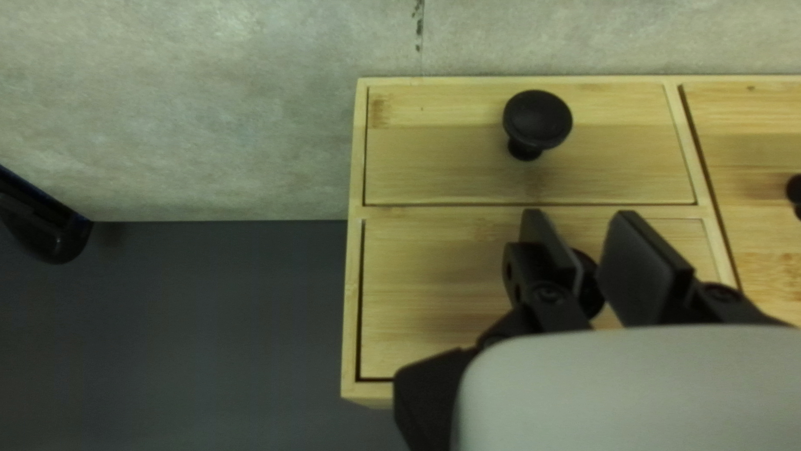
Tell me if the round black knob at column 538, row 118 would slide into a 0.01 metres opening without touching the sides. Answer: No.
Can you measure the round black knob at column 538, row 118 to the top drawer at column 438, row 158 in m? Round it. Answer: ~0.05 metres.
